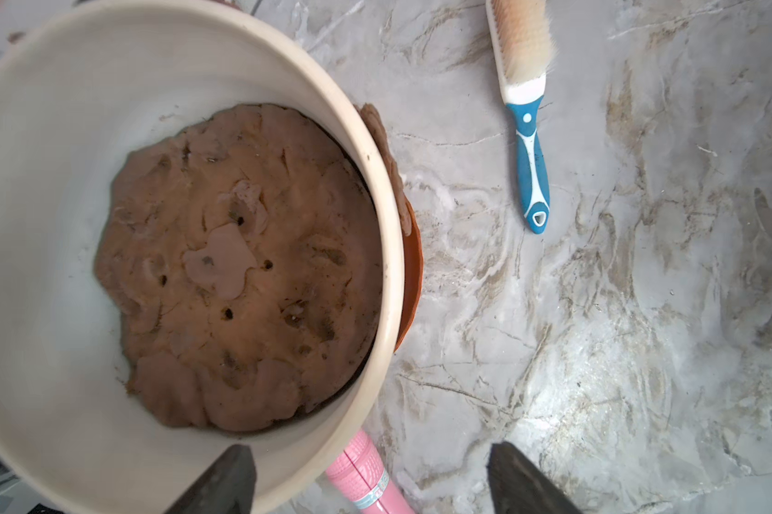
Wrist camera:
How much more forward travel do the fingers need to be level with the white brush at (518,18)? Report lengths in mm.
232 mm
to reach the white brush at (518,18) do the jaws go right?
yep
